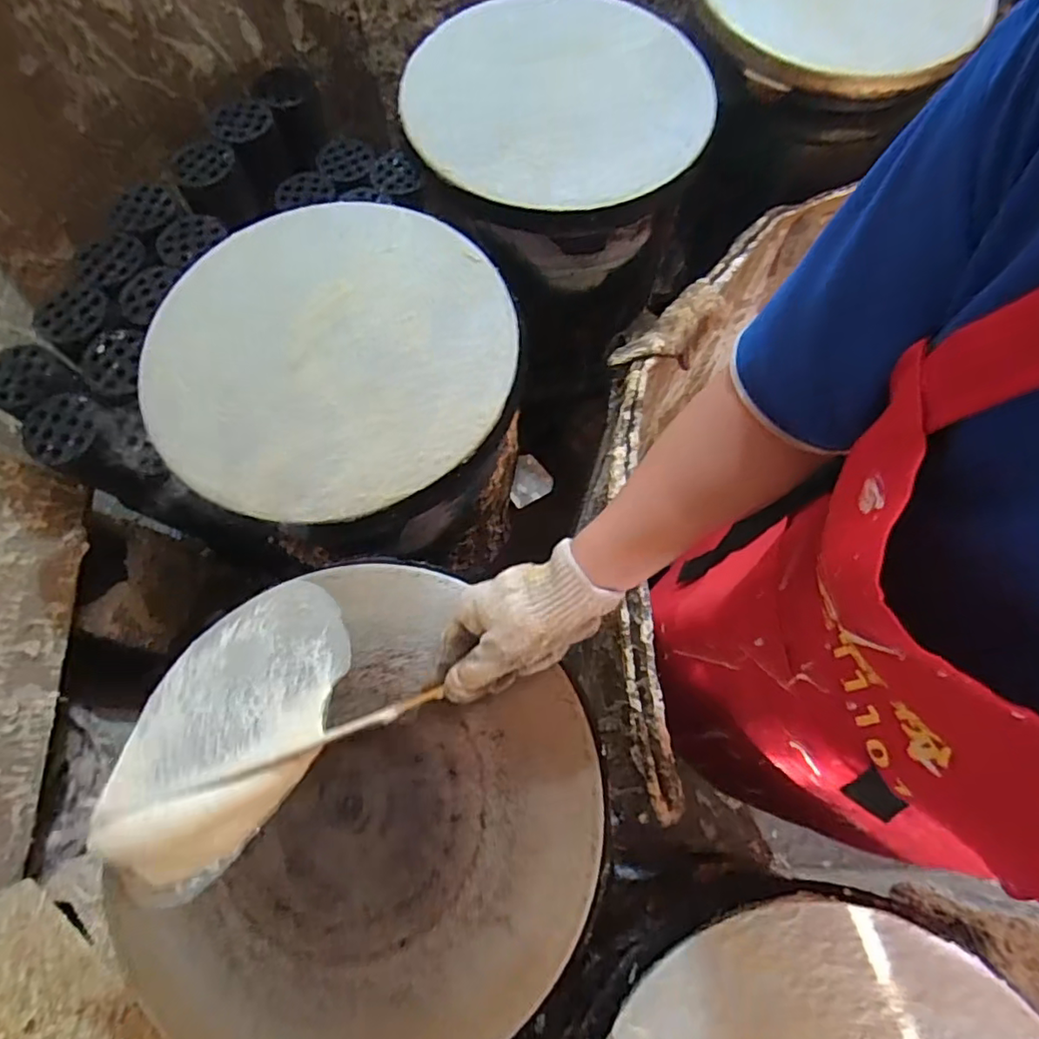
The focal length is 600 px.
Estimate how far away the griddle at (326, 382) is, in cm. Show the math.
Edges: (140, 363), (518, 363)
True size: about 39.3 cm
Apparent size = 518 - 140 = 378 px
Depth = focal length * true size / apparent size = 600 * 39.3 / 378 = 62.4 cm
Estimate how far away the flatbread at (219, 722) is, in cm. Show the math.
Edges: (334, 598), (119, 869)
True size: about 27.4 cm
Apparent size = sqrt((334 - 119)^2 + (869 - 598)^2) = 346 px
Depth = focal length * true size / apparent size = 600 * 27.4 / 346 = 47.5 cm
